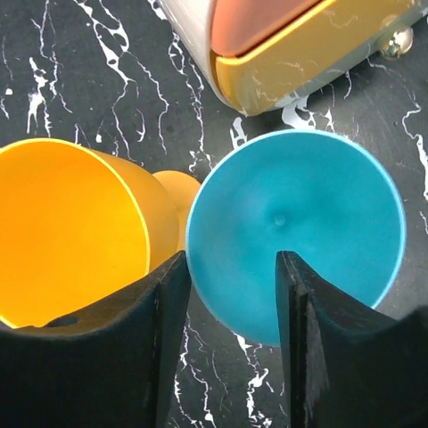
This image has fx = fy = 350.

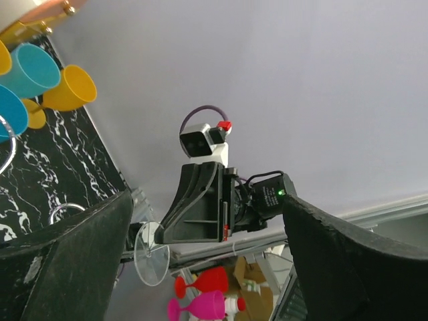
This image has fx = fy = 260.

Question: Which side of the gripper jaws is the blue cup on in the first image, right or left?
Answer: right

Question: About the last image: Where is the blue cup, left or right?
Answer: left

